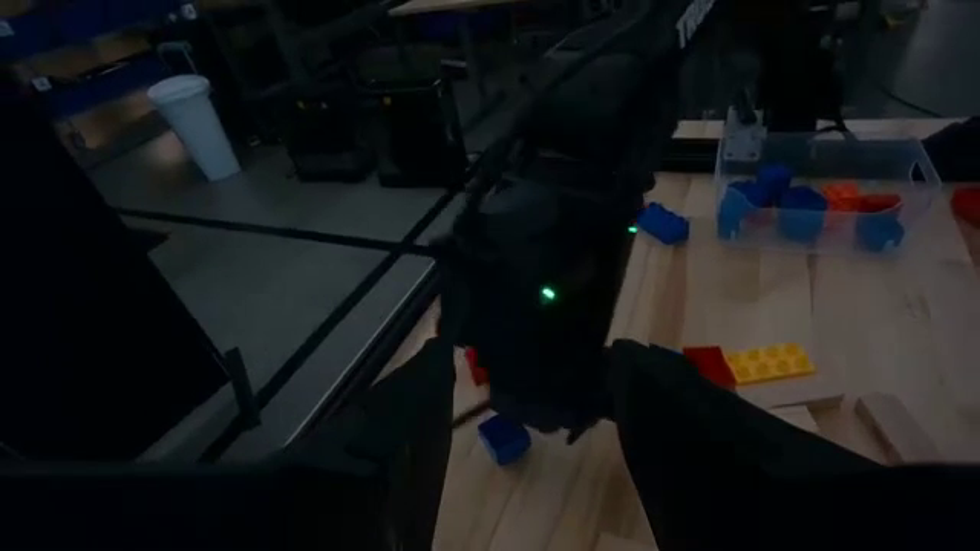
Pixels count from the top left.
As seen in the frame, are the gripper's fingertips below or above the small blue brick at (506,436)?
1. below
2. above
2.
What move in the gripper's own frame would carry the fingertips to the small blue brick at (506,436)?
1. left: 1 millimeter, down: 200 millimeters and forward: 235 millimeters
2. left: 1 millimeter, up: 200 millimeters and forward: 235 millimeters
1.
